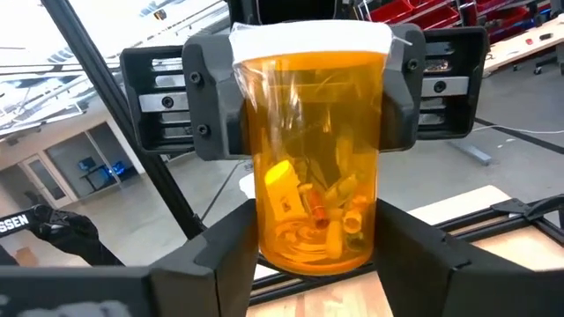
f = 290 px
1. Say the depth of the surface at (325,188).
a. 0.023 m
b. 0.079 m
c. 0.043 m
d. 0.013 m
b
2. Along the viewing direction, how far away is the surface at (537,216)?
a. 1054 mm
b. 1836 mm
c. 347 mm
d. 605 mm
d
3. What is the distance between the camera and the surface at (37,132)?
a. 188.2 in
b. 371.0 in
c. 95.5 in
a
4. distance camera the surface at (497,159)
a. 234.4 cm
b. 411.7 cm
a
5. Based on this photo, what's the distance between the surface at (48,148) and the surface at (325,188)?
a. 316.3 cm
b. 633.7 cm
b
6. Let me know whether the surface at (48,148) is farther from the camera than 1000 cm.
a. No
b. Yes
a
